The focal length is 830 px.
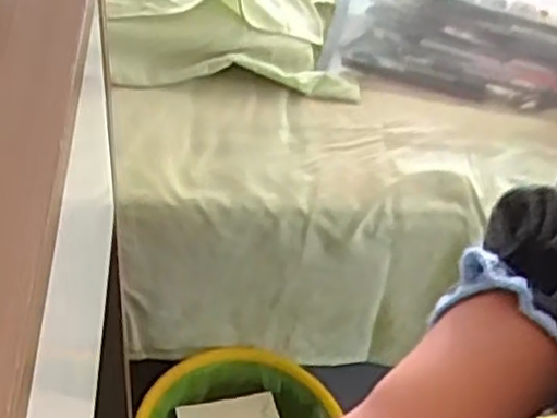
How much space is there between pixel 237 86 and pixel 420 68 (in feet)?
0.621

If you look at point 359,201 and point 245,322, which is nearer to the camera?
point 359,201

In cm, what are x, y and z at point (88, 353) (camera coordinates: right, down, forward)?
(-20.4, 15.5, 87.4)

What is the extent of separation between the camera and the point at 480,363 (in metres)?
0.355

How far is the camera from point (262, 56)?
83.9cm

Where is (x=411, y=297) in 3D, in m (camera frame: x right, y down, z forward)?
(0.127, 0.087, 0.852)

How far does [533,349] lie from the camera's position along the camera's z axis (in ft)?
1.188

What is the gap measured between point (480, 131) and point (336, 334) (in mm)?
251

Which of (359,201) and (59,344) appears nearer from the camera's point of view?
(359,201)

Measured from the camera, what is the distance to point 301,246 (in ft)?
2.593

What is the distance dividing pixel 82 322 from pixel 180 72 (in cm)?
27.9

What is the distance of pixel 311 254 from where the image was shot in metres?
0.800

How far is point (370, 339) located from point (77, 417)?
32.7cm

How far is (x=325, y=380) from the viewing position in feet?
2.993

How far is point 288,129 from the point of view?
813mm

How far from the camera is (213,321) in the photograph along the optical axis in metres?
0.874

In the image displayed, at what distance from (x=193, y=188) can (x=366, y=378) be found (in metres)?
0.305

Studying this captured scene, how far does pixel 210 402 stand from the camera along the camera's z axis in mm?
904

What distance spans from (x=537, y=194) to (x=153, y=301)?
50.8cm

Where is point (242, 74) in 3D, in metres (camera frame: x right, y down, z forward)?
(-0.038, -0.133, 0.835)
